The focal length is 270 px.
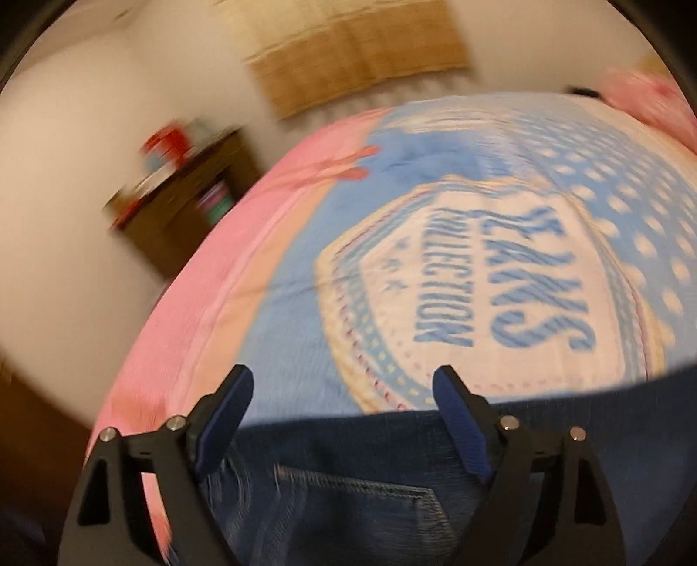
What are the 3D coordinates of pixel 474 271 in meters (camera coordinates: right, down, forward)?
(0.119, -0.023, 0.217)

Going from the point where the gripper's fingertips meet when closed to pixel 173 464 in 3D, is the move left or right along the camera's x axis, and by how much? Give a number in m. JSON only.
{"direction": "left", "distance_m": 0.045}

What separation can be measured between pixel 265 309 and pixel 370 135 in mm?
558

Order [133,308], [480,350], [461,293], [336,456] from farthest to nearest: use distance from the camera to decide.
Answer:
[133,308] > [461,293] > [480,350] > [336,456]

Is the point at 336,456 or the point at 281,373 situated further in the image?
the point at 281,373

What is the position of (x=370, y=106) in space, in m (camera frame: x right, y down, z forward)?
(0.210, -1.346, 1.520)

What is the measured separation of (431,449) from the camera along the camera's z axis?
0.414 feet

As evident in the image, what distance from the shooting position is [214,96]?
5.050 ft

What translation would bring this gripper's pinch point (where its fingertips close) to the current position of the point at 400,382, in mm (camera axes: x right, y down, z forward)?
(43, 26, 51)

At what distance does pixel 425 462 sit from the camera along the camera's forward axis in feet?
0.41

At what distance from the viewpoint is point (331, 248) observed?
11.79 inches

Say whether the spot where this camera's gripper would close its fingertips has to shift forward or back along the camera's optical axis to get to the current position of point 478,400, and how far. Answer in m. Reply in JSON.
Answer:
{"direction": "back", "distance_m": 0.051}

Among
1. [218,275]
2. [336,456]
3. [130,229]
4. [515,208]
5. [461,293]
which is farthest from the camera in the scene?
[130,229]

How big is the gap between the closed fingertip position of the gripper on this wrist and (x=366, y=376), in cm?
7.1

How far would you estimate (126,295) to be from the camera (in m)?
1.44

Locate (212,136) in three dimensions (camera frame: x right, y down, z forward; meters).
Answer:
(-1.074, -1.361, 1.750)

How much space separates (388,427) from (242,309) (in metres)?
0.20

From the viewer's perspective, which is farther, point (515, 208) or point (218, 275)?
point (218, 275)

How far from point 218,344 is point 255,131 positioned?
7.111 feet

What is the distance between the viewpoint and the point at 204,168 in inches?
59.16

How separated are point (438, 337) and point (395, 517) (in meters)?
0.13

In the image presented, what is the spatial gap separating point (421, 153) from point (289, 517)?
0.52m

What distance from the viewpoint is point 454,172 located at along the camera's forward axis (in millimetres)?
330

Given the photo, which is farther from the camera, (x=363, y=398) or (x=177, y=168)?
(x=177, y=168)

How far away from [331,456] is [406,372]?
3.21 inches

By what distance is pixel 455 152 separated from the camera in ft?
1.22

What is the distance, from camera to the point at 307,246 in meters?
0.31
